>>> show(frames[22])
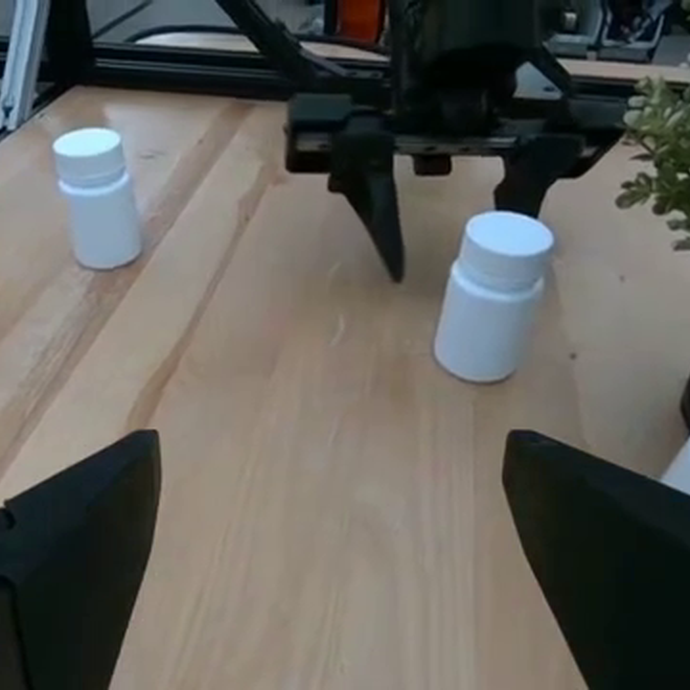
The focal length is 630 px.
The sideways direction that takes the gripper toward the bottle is right.
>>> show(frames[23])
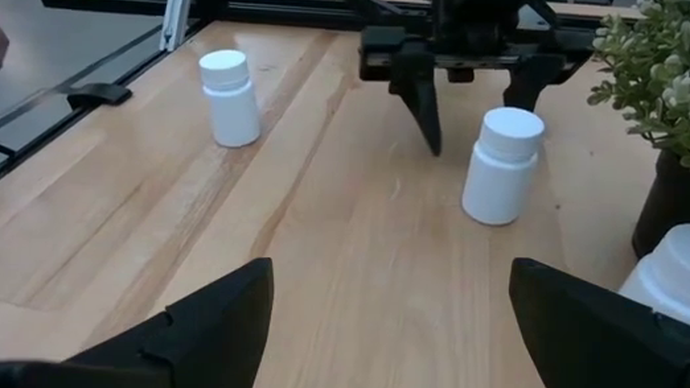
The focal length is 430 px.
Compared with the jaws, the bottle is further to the right in the image.
